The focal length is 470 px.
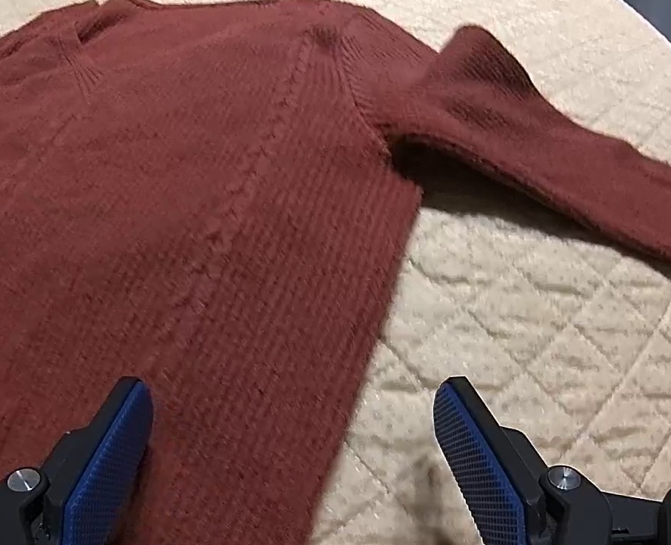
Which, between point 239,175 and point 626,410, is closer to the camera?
point 626,410

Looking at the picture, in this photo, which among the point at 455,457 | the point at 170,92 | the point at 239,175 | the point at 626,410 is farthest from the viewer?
the point at 170,92

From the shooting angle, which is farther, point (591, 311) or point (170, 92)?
point (170, 92)

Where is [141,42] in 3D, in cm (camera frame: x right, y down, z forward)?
(-12.7, -15.5, 26.6)

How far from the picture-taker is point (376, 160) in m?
0.189

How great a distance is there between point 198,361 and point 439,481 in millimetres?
81

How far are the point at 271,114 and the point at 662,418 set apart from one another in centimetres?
21.0

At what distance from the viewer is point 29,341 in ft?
0.437

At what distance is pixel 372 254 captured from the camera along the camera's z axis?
0.160 m

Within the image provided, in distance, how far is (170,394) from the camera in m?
0.129

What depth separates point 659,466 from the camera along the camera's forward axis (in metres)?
0.125

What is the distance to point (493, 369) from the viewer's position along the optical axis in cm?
14.7

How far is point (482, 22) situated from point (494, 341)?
0.276m

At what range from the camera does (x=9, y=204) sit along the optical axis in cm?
17.0

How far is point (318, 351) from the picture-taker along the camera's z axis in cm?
14.0

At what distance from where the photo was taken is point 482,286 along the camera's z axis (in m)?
0.165

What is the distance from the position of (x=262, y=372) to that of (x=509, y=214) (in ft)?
0.398

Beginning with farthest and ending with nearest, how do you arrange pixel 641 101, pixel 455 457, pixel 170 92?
pixel 641 101 > pixel 170 92 > pixel 455 457

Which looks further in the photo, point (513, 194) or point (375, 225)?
point (513, 194)

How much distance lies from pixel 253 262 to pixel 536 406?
10.7cm

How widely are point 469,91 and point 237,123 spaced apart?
10.9cm

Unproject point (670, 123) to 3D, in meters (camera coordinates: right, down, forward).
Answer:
(0.239, -0.102, 0.254)

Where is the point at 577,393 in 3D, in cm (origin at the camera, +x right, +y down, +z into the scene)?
(8.4, 4.1, 14.2)
